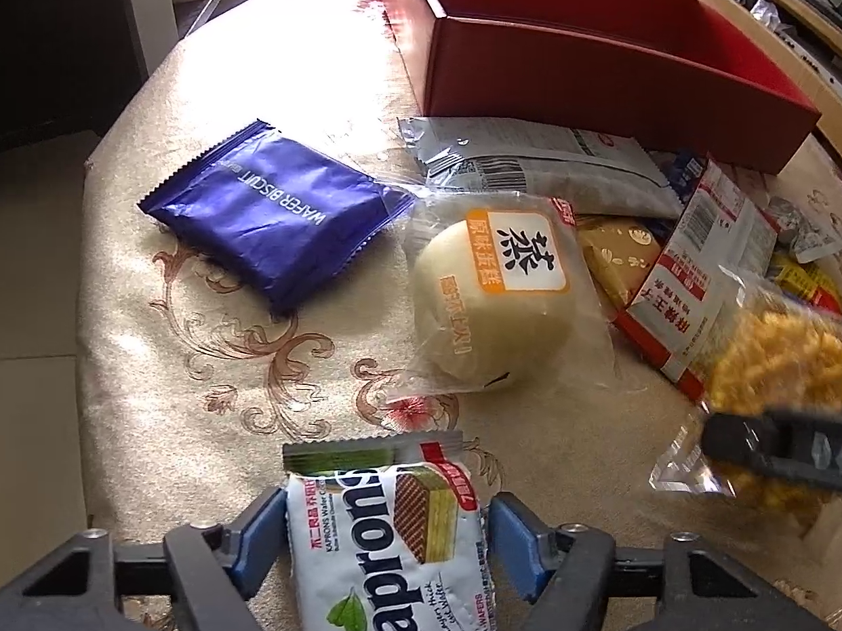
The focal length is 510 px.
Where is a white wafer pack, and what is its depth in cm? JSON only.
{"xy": [386, 535], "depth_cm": 12.7}
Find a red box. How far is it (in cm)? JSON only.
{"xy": [499, 30], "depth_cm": 17.9}
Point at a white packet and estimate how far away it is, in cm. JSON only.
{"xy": [605, 174], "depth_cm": 20.5}
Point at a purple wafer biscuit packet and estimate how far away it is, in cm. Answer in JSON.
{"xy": [277, 211], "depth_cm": 18.8}
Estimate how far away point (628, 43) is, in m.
0.32
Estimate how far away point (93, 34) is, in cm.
33.6
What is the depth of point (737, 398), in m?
0.14
